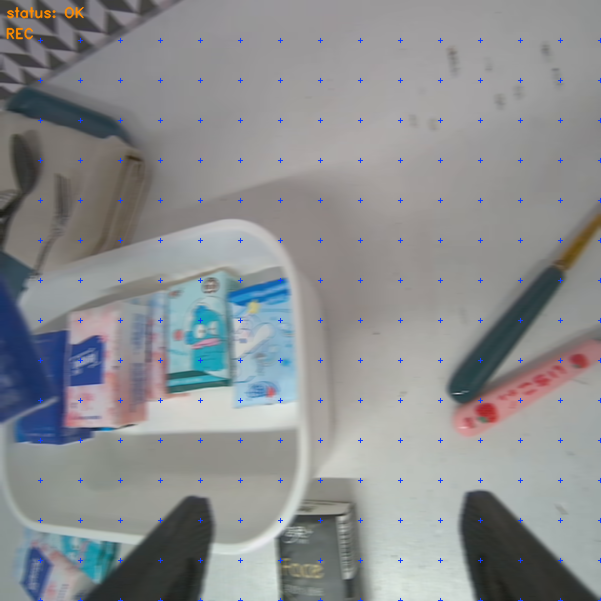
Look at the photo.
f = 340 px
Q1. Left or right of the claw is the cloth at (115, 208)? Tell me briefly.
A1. Left.

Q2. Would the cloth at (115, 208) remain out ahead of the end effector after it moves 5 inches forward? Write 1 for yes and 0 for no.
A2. 1

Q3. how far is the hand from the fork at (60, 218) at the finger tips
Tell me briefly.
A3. roughly 14.1 inches

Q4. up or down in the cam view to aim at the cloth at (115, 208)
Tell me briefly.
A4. Needs to go up.

